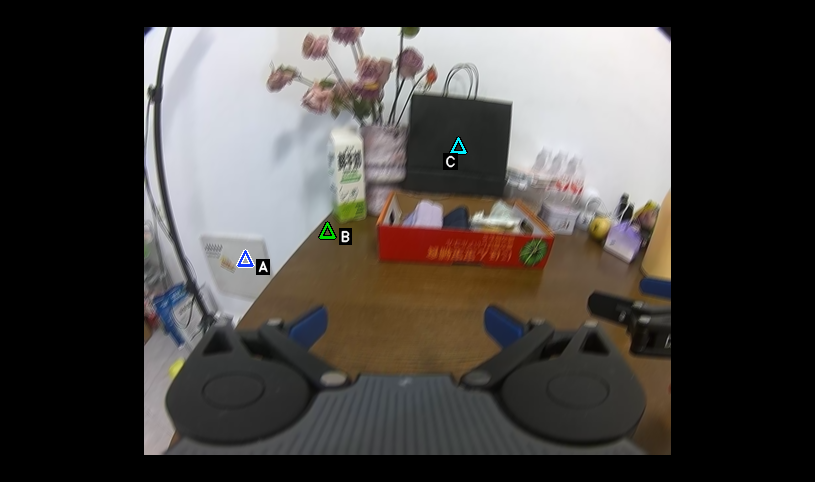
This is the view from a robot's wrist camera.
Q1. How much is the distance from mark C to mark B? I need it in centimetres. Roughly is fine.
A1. 37

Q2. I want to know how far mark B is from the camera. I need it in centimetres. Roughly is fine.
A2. 55

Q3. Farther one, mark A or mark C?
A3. mark A

